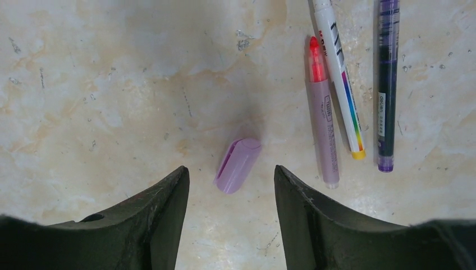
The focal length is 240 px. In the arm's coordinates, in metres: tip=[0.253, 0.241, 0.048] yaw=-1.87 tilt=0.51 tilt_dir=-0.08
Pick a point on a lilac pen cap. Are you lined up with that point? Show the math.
Lilac pen cap: at (243, 151)
Spot straight below the gripper: (237, 150)
Gap right in the image ~ 0.004 m
Gap up in the image ~ -0.001 m
Image right, in the arm's axes = (cos(yaw), sin(yaw)) = (cos(-1.87), sin(-1.87)) = (-0.295, -0.956)
Image up, in the arm's axes = (-sin(yaw), cos(yaw)) = (0.956, -0.295)
Move = gap right * image right + gap up * image up = 0.004 * (-0.295, -0.956) + (-0.001) * (0.956, -0.295) = (-0.002, -0.004) m
New position = tip + move = (0.253, 0.241) + (-0.002, -0.004) = (0.251, 0.237) m
Length of the move = sqrt((-0.002)**2 + (-0.004)**2) = 0.004 m
Lined up (within 0.02 m)? 0.004 < 0.02, so yes
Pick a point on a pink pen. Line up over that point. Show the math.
Pink pen: at (319, 84)
Spot straight below the gripper: (237, 150)
Gap right in the image ~ 0.050 m
Gap up in the image ~ 0.050 m
Image right, in the arm's axes = (cos(yaw), sin(yaw)) = (cos(-1.87), sin(-1.87)) = (-0.295, -0.956)
Image up, in the arm's axes = (-sin(yaw), cos(yaw)) = (0.956, -0.295)
Move = gap right * image right + gap up * image up = 0.050 * (-0.295, -0.956) + 0.050 * (0.956, -0.295) = (0.033, -0.063) m
New position = tip + move = (0.253, 0.241) + (0.033, -0.063) = (0.286, 0.178) m
Length of the move = sqrt(0.033**2 + (-0.063)**2) = 0.071 m
Lined up before moving (within 0.02 m)? 0.071 >= 0.02, so no
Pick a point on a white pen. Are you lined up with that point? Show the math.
White pen: at (324, 15)
Spot straight below the gripper: (237, 150)
Gap right in the image ~ 0.048 m
Gap up in the image ~ 0.087 m
Image right, in the arm's axes = (cos(yaw), sin(yaw)) = (cos(-1.87), sin(-1.87)) = (-0.295, -0.956)
Image up, in the arm's axes = (-sin(yaw), cos(yaw)) = (0.956, -0.295)
Move = gap right * image right + gap up * image up = 0.048 * (-0.295, -0.956) + 0.087 * (0.956, -0.295) = (0.069, -0.072) m
New position = tip + move = (0.253, 0.241) + (0.069, -0.072) = (0.322, 0.169) m
Length of the move = sqrt(0.069**2 + (-0.072)**2) = 0.100 m
Lined up (within 0.02 m)? 0.100 >= 0.02, so no
